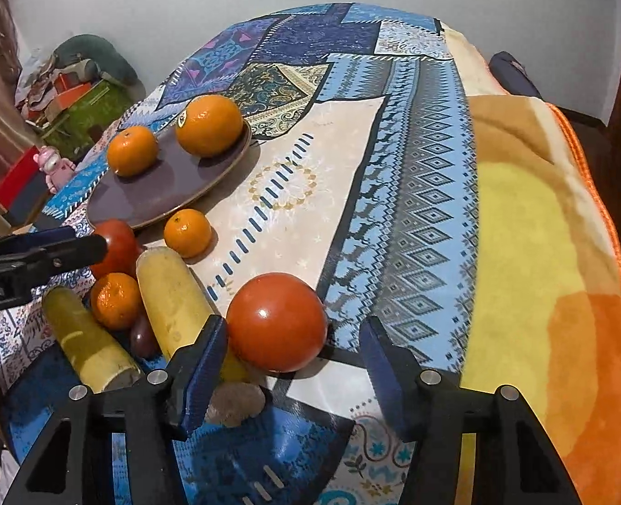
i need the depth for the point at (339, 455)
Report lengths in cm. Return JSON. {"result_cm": 11}
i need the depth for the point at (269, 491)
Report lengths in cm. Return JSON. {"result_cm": 9}
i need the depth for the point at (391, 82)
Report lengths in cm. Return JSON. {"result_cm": 29}
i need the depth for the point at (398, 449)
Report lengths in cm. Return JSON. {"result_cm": 10}
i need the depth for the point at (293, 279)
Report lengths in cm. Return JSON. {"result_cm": 13}
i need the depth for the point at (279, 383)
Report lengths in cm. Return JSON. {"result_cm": 13}
